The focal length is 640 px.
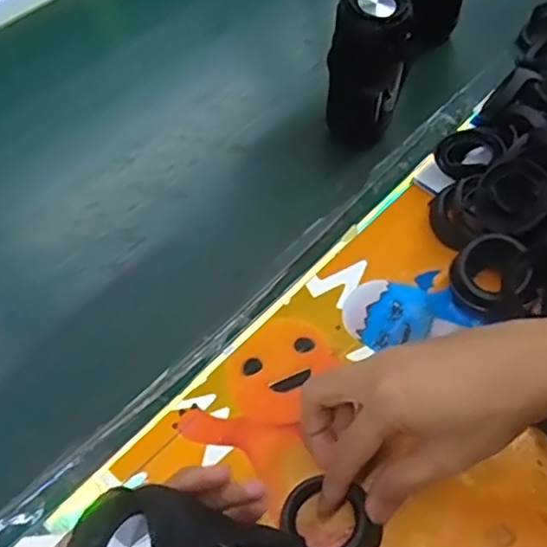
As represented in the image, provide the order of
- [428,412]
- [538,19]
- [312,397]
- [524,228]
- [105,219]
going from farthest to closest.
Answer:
[538,19], [105,219], [524,228], [312,397], [428,412]

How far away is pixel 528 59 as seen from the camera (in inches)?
25.27

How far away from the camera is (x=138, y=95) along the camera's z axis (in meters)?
0.806

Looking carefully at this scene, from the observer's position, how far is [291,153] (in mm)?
652

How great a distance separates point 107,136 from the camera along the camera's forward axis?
28.77 inches

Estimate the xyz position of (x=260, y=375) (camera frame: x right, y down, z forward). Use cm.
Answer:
(-1.0, 7.8, 49.4)

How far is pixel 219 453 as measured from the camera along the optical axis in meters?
0.457

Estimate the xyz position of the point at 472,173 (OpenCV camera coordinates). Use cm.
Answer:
(17.5, -8.8, 55.7)

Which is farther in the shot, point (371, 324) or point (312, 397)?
point (371, 324)

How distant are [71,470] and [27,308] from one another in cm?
16.7

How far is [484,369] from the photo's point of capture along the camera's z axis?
1.169ft

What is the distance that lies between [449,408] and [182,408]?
209mm

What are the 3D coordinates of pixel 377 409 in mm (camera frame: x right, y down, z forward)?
(62, 81, 376)

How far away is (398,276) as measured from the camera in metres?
0.547

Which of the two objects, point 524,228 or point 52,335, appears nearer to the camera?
point 524,228

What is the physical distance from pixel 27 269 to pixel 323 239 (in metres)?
0.266

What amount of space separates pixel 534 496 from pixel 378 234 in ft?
0.806

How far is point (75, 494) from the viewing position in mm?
448

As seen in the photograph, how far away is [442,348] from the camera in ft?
1.208

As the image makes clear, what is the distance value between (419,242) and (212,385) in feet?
0.729

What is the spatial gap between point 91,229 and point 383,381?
342 mm

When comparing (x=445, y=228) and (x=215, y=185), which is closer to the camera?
(x=445, y=228)

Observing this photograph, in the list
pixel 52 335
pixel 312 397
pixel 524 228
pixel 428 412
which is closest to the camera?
pixel 428 412
